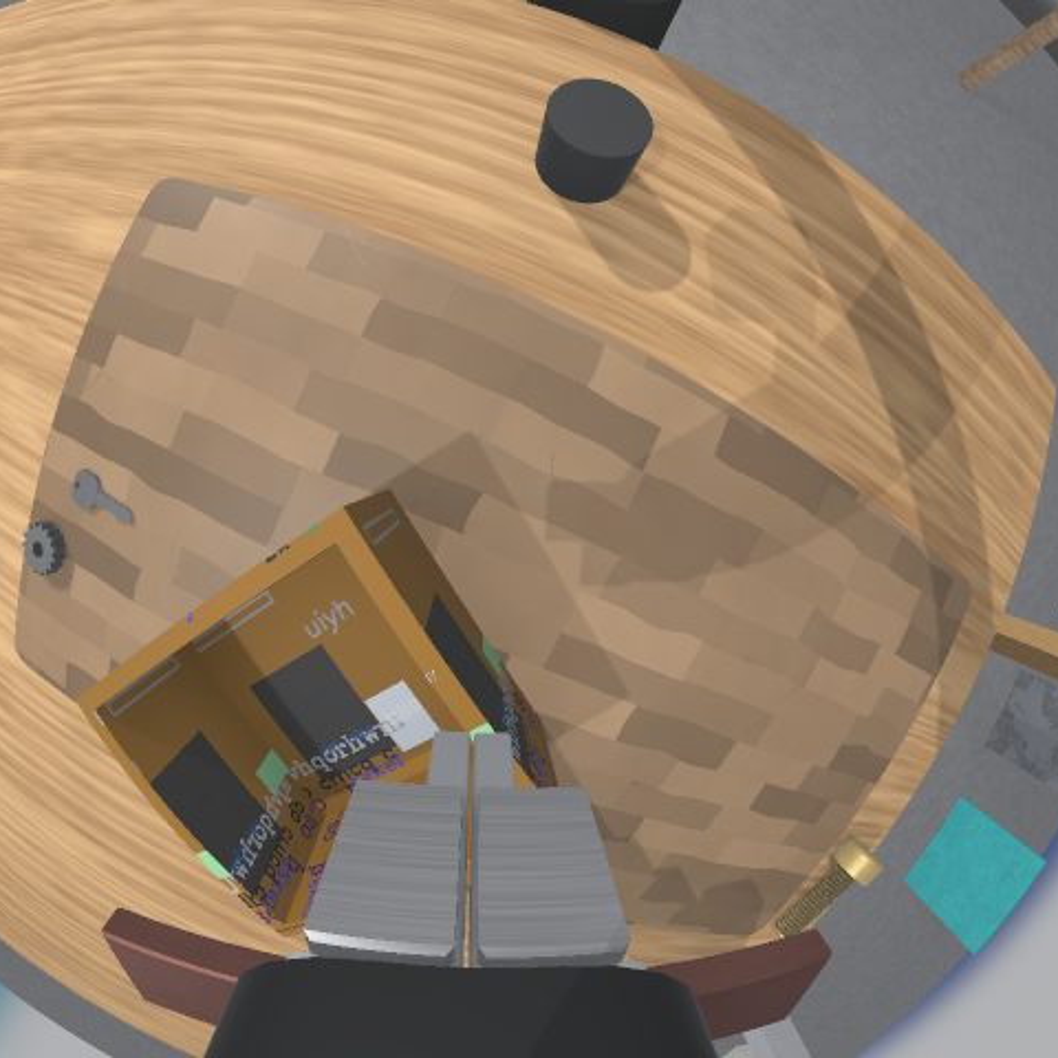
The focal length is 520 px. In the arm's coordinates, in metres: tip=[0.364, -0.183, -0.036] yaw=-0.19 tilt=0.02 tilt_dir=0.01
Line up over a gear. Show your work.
Gear: pixel (45, 547)
Spot straight below the gripper: (471, 703)
Offset right in the picture ≈ -0.222 m
Offset up in the picture ≈ 0.023 m
Picture right, in the arm's axes = (cos(yaw), sin(yaw)) = (cos(-0.19), sin(-0.19)) = (0.982, -0.189)
Picture up, in the arm's axes = (-sin(yaw), cos(yaw)) = (0.189, 0.982)
Move = offset right × picture right + offset up × picture up = -0.222 × (0.982, -0.189) + 0.023 × (0.189, 0.982) = (-0.214, 0.065) m
Goal = tip + move = (0.364, -0.183) + (-0.214, 0.065) = (0.150, -0.118) m
Length of the move = √((-0.214)² + 0.065²) = 0.224 m
Lined up to begin with (within 0.02 m)? 0.224 ≥ 0.02, so no
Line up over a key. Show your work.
Key: pixel (93, 497)
Spot straight below the gripper: (471, 703)
Offset right in the picture ≈ -0.189 m
Offset up in the picture ≈ 0.049 m
Picture right, in the arm's axes = (cos(yaw), sin(yaw)) = (cos(-0.19), sin(-0.19)) = (0.982, -0.189)
Picture up, in the arm's axes = (-sin(yaw), cos(yaw)) = (0.189, 0.982)
Move = offset right × picture right + offset up × picture up = -0.189 × (0.982, -0.189) + 0.049 × (0.189, 0.982) = (-0.176, 0.084) m
Goal = tip + move = (0.364, -0.183) + (-0.176, 0.084) = (0.188, -0.099) m
Length of the move = √((-0.176)² + 0.084²) = 0.195 m
Lined up to begin with (within 0.02 m)? 0.195 ≥ 0.02, so no
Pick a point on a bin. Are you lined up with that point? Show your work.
Bin: pixel (307, 702)
Spot straight below the gripper: (471, 703)
Offset right in the picture ≈ -0.074 m
Offset up in the picture ≈ -0.044 m
Picture right, in the arm's axes = (cos(yaw), sin(yaw)) = (cos(-0.19), sin(-0.19)) = (0.982, -0.189)
Picture up, in the arm's axes = (-sin(yaw), cos(yaw)) = (0.189, 0.982)
Move = offset right × picture right + offset up × picture up = -0.074 × (0.982, -0.189) + (-0.044) × (0.189, 0.982) = (-0.081, -0.029) m
Goal = tip + move = (0.364, -0.183) + (-0.081, -0.029) = (0.283, -0.212) m
Length of the move = √((-0.081)² + (-0.029)²) = 0.086 m
Lined up (within 0.02 m)? 0.086 ≥ 0.02, so no
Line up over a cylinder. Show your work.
Cylinder: pixel (591, 139)
Spot straight below the gripper: (471, 703)
Offset right in the picture ≈ 0.039 m
Offset up in the picture ≈ 0.196 m
Picture right, in the arm's axes = (cos(yaw), sin(yaw)) = (cos(-0.19), sin(-0.19)) = (0.982, -0.189)
Picture up, in the arm's axes = (-sin(yaw), cos(yaw)) = (0.189, 0.982)
Move = offset right × picture right + offset up × picture up = 0.039 × (0.982, -0.189) + 0.196 × (0.189, 0.982) = (0.075, 0.185) m
Goal = tip + move = (0.364, -0.183) + (0.075, 0.185) = (0.439, 0.002) m
Length of the move = √(0.075² + 0.185²) = 0.200 m
Lined up to begin with (within 0.02 m)? 0.200 ≥ 0.02, so no
